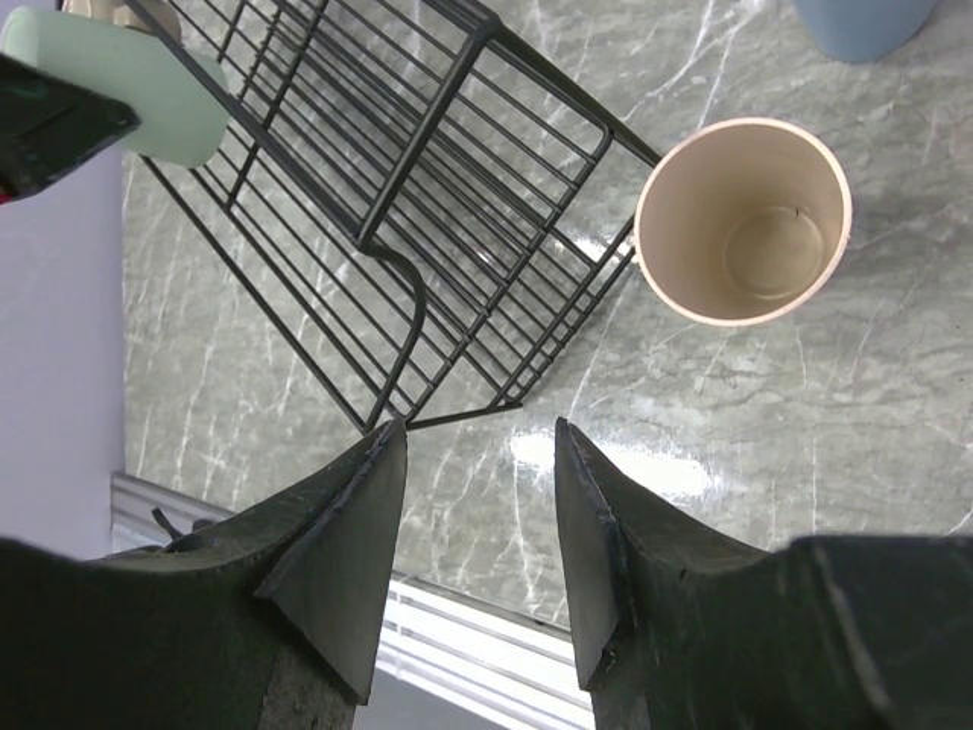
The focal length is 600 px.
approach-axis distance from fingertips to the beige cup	21.5 centimetres
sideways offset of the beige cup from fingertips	right: 15.1 centimetres
